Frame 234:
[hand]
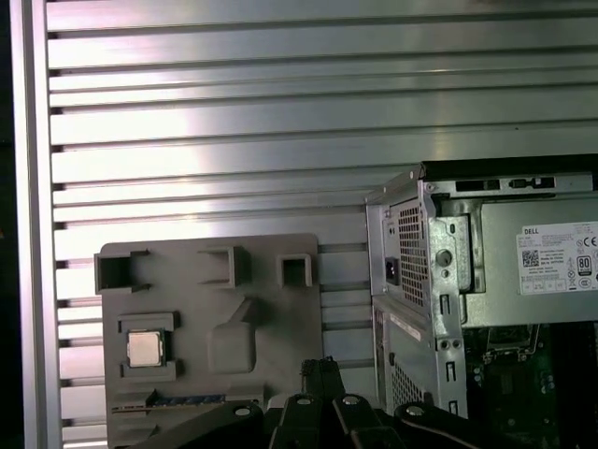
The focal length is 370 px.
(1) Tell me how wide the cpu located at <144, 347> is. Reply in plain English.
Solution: That'd be about 1.3 in.
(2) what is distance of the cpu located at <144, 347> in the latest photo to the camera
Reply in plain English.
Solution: Estimated at 13.9 in.
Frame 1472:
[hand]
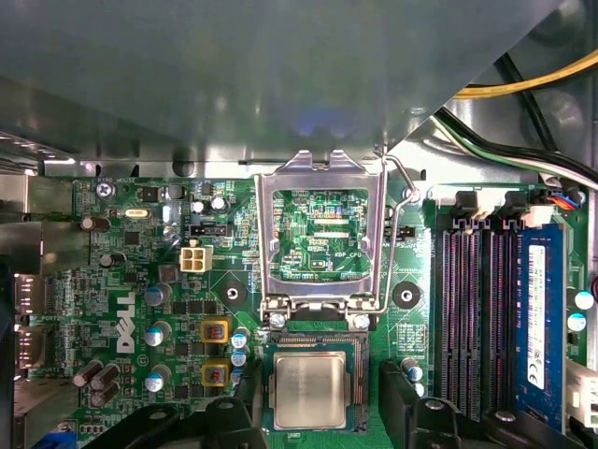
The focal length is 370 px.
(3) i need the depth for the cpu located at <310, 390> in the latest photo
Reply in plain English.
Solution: It's roughly 6.1 in from the lens.
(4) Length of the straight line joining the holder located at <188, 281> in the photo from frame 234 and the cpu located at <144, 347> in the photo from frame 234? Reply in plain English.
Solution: About 2.9 in, straight-line.
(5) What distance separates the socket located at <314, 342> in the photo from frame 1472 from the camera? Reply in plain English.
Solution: It's 6.1 in away.
